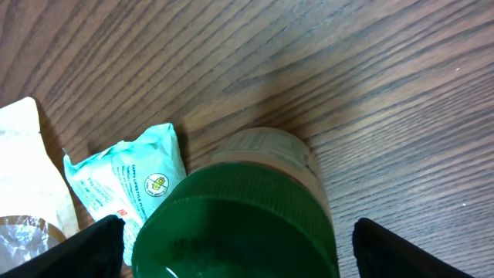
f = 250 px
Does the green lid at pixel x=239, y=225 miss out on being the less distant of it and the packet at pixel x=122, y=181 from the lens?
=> no
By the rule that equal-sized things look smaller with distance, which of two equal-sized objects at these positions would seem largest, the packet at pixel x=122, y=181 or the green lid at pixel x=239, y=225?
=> the green lid
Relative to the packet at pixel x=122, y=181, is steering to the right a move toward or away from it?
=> away from
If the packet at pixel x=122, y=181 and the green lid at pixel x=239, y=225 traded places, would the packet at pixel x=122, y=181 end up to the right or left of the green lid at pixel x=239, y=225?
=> right
